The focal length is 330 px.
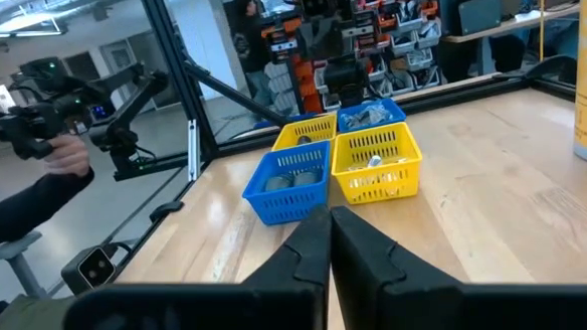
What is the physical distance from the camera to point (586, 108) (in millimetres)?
363

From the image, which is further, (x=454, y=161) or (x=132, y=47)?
(x=132, y=47)

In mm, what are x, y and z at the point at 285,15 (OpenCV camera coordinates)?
(-55, -1110, 2403)

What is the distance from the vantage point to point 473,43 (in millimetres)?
2121

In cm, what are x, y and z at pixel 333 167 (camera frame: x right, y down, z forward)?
(5.3, 0.3, 43.3)

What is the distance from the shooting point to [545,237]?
0.298m

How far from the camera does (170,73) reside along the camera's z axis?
2.337 feet

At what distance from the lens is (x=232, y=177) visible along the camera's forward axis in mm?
654

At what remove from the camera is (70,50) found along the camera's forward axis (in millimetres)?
4040

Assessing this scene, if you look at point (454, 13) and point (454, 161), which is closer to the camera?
point (454, 161)

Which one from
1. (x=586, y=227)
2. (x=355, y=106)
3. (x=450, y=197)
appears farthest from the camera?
(x=355, y=106)

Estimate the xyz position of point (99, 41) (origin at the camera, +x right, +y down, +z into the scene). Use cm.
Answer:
(-247.0, -156.5, 409.8)

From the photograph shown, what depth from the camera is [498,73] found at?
0.781 metres

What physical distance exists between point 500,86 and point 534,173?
0.352 m

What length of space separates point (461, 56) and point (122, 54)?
3988mm

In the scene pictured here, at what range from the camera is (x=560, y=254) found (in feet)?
0.913

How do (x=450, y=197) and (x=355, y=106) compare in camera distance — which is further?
(x=355, y=106)

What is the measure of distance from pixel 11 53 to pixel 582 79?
17.161 ft

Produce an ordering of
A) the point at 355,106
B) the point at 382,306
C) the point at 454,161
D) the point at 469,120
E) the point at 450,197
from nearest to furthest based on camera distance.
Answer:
the point at 382,306
the point at 450,197
the point at 454,161
the point at 469,120
the point at 355,106

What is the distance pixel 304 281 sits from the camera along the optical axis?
2.30 inches

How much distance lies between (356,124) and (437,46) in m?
1.797

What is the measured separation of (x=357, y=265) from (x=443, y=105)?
28.02 inches

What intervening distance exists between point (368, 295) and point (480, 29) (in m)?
2.284
